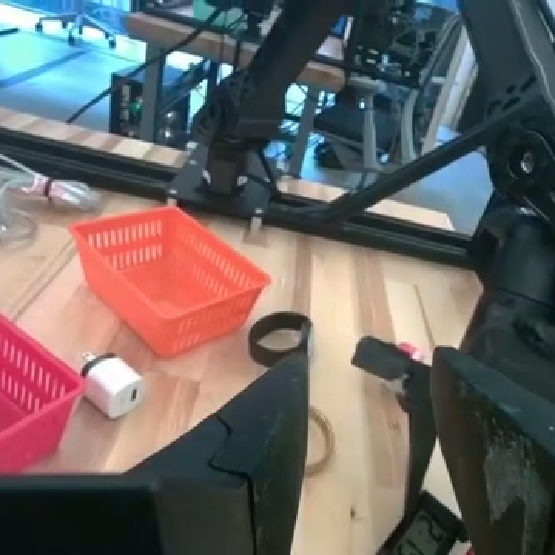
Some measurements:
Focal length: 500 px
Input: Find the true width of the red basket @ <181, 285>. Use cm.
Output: 15.6cm
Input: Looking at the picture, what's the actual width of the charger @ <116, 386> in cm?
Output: 3.4cm
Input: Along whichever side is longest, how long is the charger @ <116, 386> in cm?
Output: 4.7cm
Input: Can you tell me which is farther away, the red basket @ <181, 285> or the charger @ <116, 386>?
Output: the red basket
